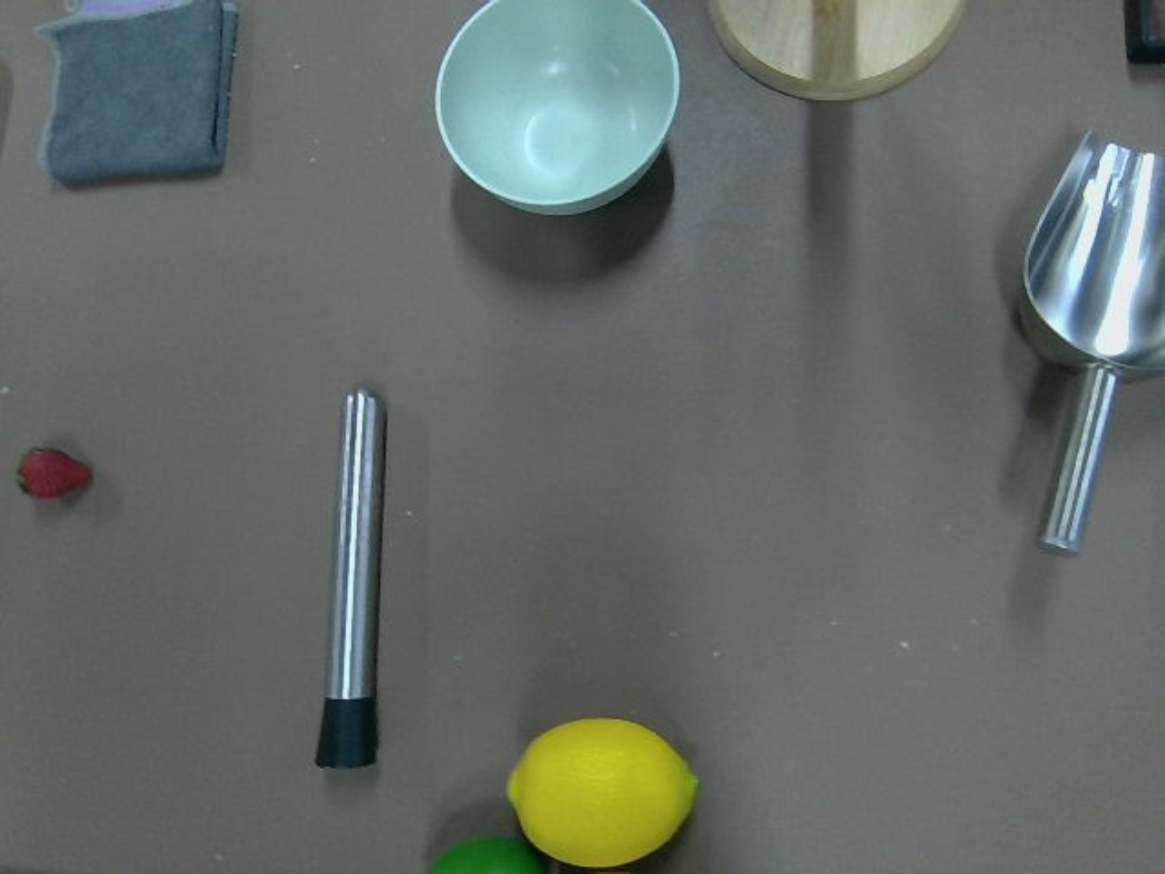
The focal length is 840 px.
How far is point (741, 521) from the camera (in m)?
0.46
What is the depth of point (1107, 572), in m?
0.43
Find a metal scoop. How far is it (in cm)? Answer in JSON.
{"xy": [1094, 264], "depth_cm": 43.4}
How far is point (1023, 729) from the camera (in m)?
0.42
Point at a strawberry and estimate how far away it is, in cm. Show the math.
Location: (50, 472)
Endpoints: (55, 448), (55, 497)
Span in the image = 497 - 448 = 49 px
Real span ≈ 2.9 cm
Distance = focal length * real span / span in the image = 840 * 2.9 / 49 = 49.7 cm
